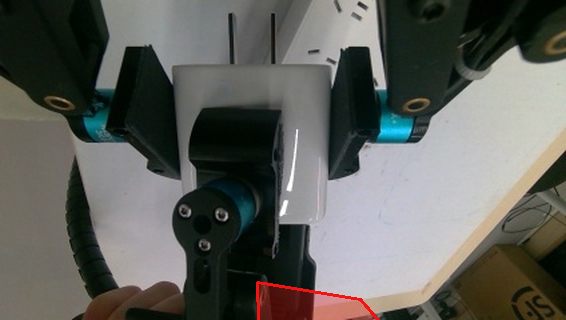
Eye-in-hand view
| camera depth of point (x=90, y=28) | 6.9 centimeters |
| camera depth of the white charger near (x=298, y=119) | 9.1 centimeters |
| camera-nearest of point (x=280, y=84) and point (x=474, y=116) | Point (x=280, y=84) |
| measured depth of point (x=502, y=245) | 224.5 centimeters |
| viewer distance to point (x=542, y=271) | 213.9 centimeters |
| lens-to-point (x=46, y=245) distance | 100.2 centimeters |
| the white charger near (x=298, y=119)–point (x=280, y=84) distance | 1.2 centimeters |
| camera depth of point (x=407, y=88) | 6.4 centimeters |
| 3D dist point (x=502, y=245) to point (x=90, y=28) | 289.0 centimeters |
